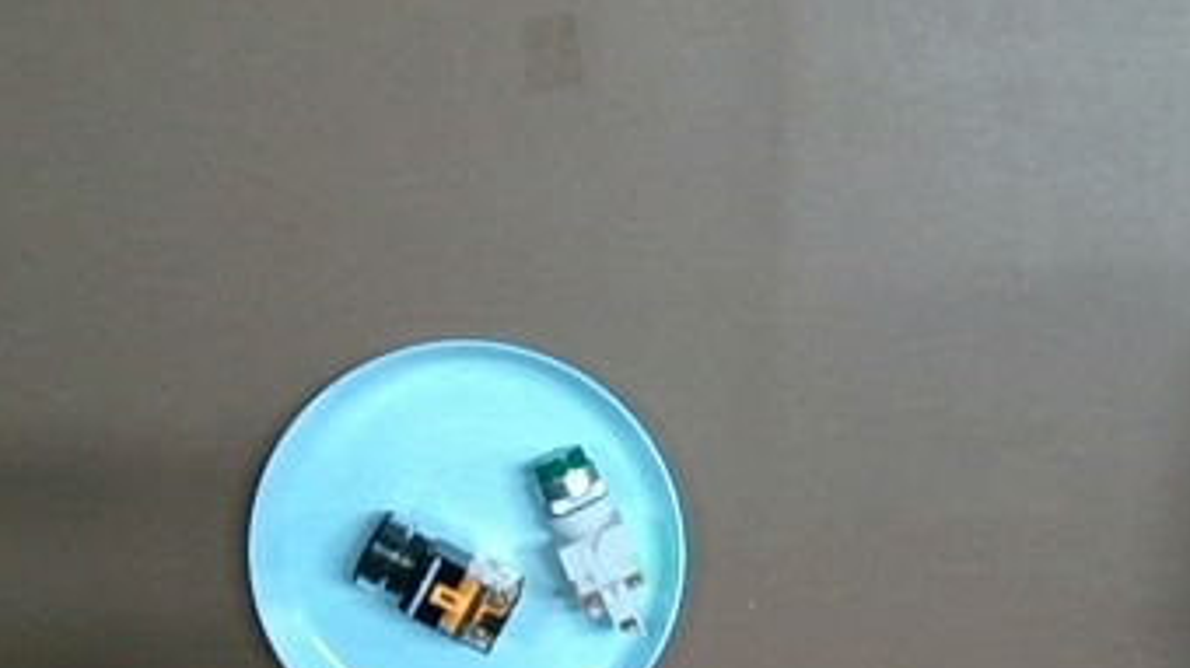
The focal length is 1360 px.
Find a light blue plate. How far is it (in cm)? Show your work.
Pixel: (425, 431)
Edge pixels: (250, 552), (684, 552)
Size in pixels = 684 − 250 = 434 px
Real size ≈ 18.6 cm
Distance from the camera = focal length × real size ÷ size in pixels = 1360 × 18.6 ÷ 434 = 58.3 cm
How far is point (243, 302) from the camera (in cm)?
57.6
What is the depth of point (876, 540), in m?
0.599
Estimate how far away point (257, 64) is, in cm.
56.2
